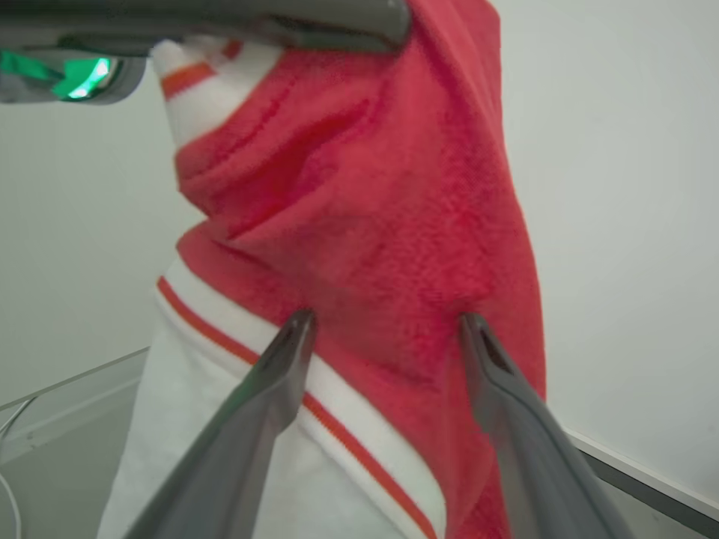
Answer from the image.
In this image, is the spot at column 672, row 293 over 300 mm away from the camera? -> Yes.
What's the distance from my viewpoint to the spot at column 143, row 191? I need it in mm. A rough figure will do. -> 568
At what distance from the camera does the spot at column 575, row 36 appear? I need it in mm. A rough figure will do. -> 515
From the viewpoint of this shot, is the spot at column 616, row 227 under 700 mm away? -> Yes.
